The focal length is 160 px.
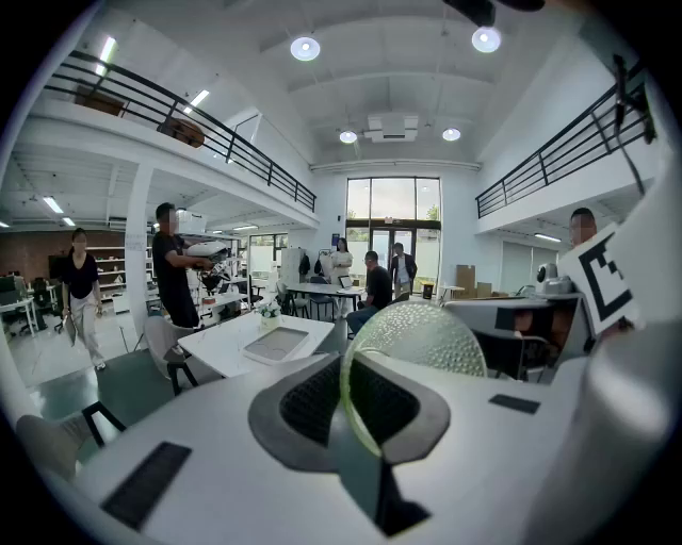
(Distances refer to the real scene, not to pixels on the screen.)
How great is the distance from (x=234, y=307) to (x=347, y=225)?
15.311ft

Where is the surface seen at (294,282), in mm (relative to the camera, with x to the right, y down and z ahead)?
(-1783, 298, 6119)

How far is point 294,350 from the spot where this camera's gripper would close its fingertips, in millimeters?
703

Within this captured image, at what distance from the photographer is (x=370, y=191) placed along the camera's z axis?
565.3 cm

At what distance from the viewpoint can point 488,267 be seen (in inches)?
176.20

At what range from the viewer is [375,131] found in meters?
3.831

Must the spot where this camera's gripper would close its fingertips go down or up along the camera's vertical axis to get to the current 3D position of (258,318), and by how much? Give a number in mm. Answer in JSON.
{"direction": "down", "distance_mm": 270}

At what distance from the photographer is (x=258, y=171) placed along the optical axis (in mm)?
3327

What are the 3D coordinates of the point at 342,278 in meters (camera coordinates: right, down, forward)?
(0.032, 0.053, 2.526)

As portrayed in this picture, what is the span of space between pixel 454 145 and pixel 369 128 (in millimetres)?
3157

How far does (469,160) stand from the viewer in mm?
4032

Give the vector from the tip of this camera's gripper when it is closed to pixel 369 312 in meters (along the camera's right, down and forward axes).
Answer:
(0.366, 0.436, 1.940)

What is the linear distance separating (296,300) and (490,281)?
248.16 inches

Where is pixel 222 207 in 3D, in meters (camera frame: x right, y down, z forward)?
(-3.364, -1.941, 3.783)

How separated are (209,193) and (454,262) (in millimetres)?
7164

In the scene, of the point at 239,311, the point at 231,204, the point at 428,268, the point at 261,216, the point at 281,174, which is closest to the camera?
the point at 239,311

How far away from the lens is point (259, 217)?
4.695m

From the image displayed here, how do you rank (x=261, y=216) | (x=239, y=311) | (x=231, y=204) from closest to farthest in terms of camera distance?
(x=239, y=311) → (x=231, y=204) → (x=261, y=216)

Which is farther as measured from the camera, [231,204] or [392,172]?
[392,172]

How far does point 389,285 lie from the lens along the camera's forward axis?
86.76 inches

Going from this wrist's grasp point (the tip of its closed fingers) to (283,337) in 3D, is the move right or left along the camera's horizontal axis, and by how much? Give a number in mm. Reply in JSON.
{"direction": "left", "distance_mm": 318}

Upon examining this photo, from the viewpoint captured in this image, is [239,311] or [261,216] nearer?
[239,311]

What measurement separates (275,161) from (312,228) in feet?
8.803

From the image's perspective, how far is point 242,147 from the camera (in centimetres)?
270.8

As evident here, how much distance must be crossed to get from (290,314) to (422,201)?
5.708 m

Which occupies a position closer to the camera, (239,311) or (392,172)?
(239,311)

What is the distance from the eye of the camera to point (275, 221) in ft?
19.747
